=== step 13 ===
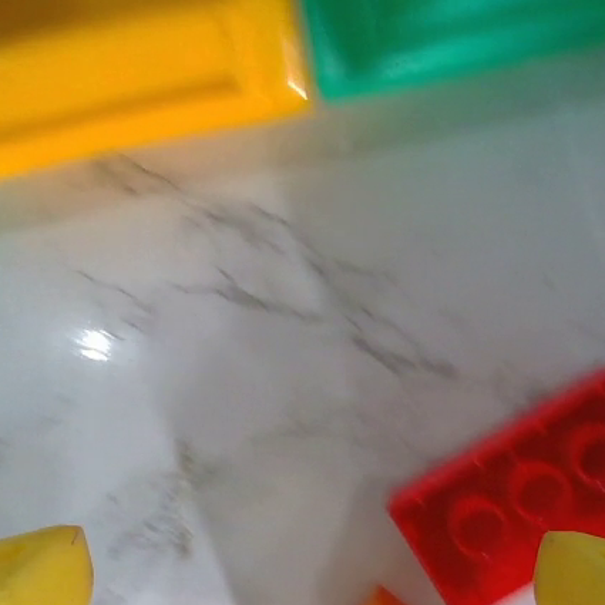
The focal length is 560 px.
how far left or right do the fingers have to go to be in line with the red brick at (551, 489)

right: 5.4 centimeters

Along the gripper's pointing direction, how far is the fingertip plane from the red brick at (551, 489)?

approximately 3.2 centimeters

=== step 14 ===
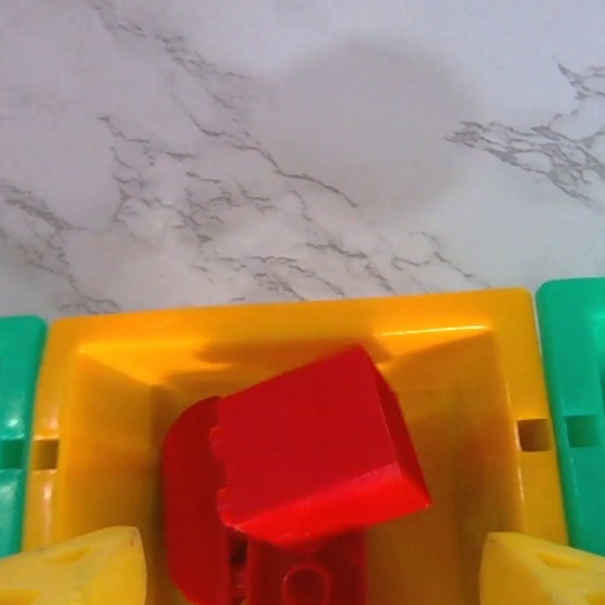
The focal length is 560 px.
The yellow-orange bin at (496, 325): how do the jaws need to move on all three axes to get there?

right: 4.2 centimeters, then up: 2.1 centimeters, then forward: 5.0 centimeters

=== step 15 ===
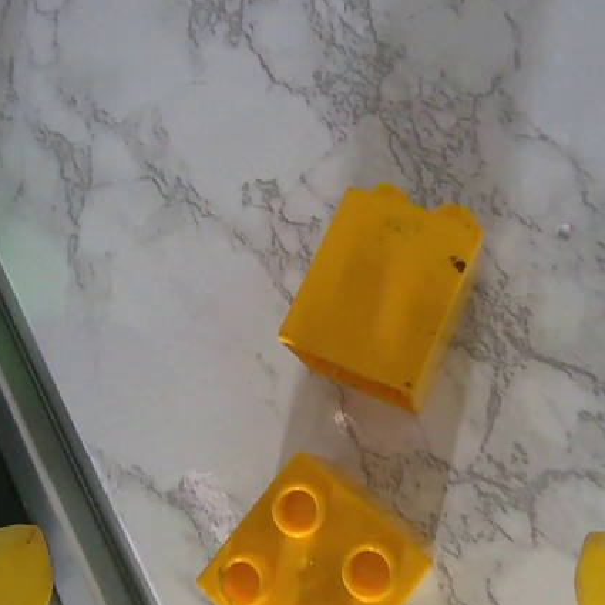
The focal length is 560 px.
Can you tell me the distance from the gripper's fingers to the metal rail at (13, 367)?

approximately 12.4 centimeters

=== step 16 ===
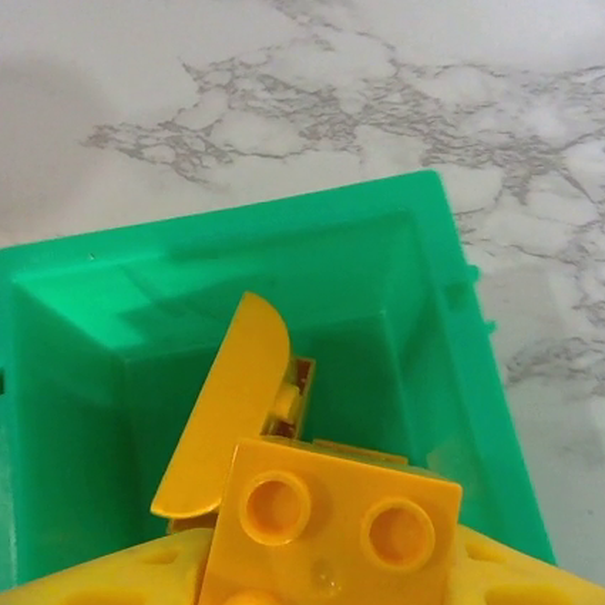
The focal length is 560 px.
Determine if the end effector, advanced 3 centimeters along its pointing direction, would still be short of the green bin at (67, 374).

yes

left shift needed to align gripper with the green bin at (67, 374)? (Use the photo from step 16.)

yes

